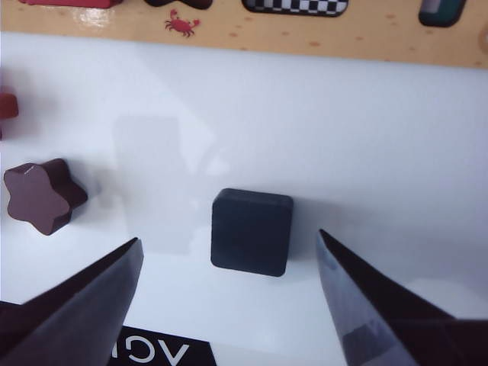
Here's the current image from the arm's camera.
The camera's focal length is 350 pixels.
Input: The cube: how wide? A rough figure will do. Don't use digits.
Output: Thirty-one millimetres
